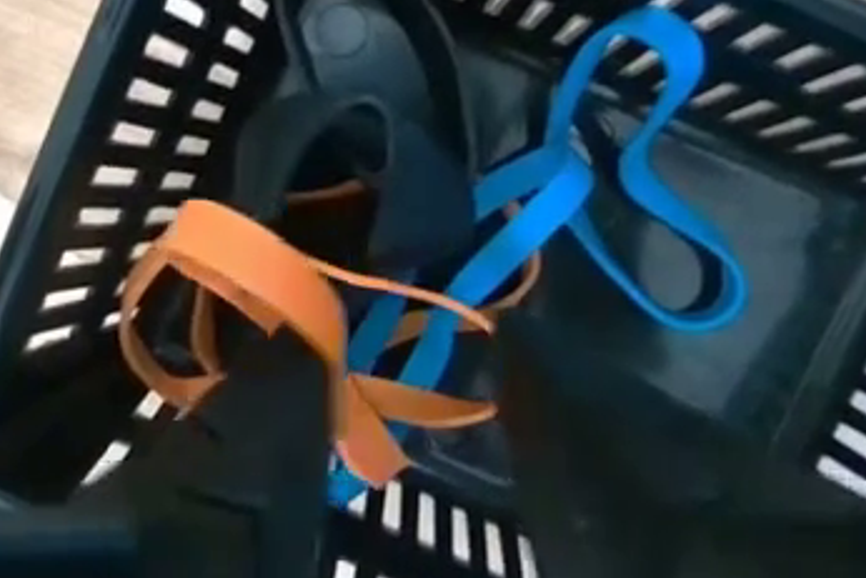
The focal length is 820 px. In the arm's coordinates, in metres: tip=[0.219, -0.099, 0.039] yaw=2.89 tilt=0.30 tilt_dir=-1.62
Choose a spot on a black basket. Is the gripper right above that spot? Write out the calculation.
Black basket: pixel (849, 86)
Going straight down, the gripper lands at: (419, 314)
Offset right in the picture ≈ 0.062 m
Offset up in the picture ≈ 0.036 m
Picture right, in the arm's axes = (cos(yaw), sin(yaw)) = (cos(2.89), sin(2.89)) = (-0.969, 0.249)
Picture up, in the arm's axes = (-sin(yaw), cos(yaw)) = (-0.249, -0.969)
Move = offset right * picture right + offset up * picture up = 0.062 * (-0.969, 0.249) + 0.036 * (-0.249, -0.969) = (-0.069, -0.019) m
New position = tip + move = (0.219, -0.099) + (-0.069, -0.019) = (0.150, -0.118) m
Length of the move = sqrt((-0.069)^2 + (-0.019)^2) = 0.072 m
Lined up (within 0.02 m)? 0.072 >= 0.02, so no
